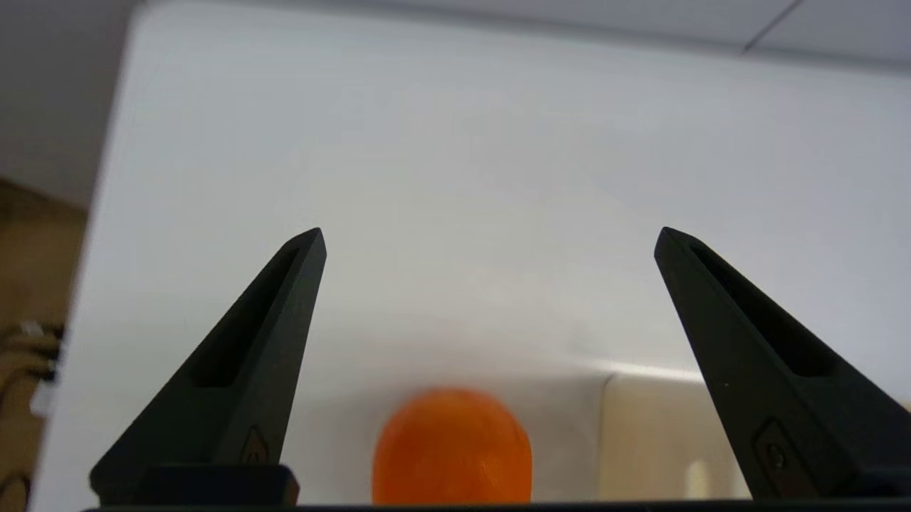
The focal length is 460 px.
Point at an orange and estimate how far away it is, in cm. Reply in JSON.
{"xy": [453, 450], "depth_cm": 18.6}
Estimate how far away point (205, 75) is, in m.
0.280
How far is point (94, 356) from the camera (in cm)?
24.7
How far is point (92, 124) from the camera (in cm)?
46.0
